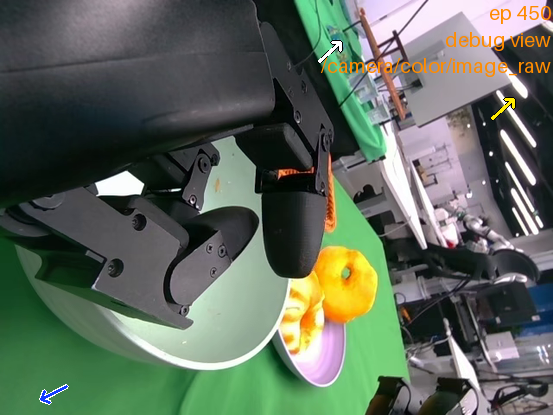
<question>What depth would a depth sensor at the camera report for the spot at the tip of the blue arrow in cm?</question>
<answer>18.2cm</answer>
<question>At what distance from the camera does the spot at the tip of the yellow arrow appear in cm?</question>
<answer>438.1cm</answer>
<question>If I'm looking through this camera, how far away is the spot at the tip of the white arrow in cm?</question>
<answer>93.8cm</answer>
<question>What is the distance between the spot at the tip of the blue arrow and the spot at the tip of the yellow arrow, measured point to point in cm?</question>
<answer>546.9cm</answer>
